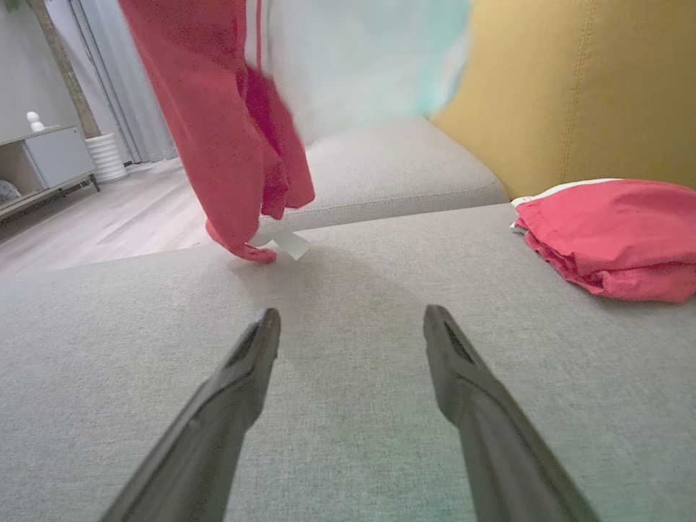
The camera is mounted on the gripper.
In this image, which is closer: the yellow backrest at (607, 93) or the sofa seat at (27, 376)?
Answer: The sofa seat
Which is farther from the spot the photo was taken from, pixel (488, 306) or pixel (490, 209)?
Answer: Pixel (490, 209)
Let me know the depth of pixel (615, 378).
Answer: Around 7.6 inches
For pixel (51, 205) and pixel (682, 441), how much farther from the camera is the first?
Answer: Around 96.5 inches
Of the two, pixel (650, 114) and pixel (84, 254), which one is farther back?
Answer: Pixel (84, 254)
